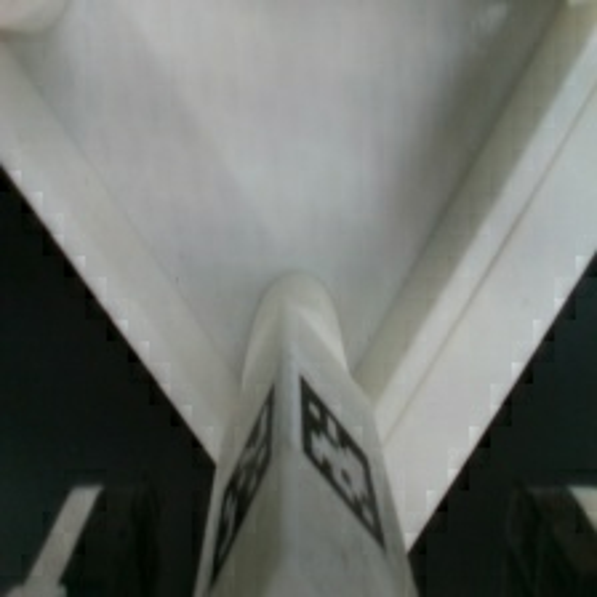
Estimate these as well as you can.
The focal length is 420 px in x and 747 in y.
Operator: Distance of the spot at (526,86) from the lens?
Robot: Roughly 13.3 centimeters.
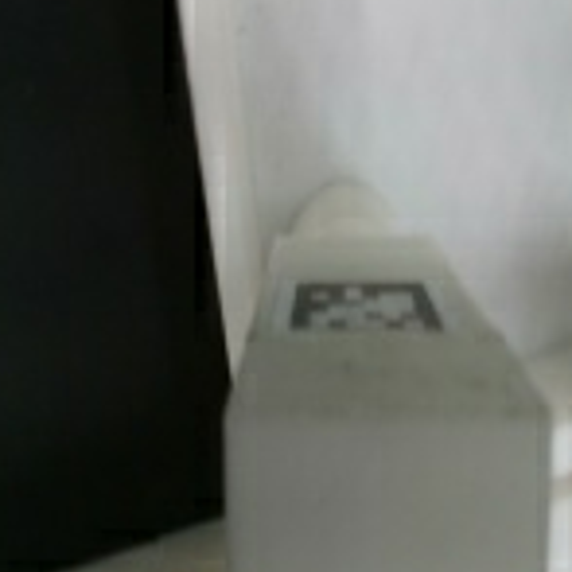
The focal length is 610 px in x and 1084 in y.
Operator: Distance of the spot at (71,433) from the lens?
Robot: Roughly 16.4 centimeters.
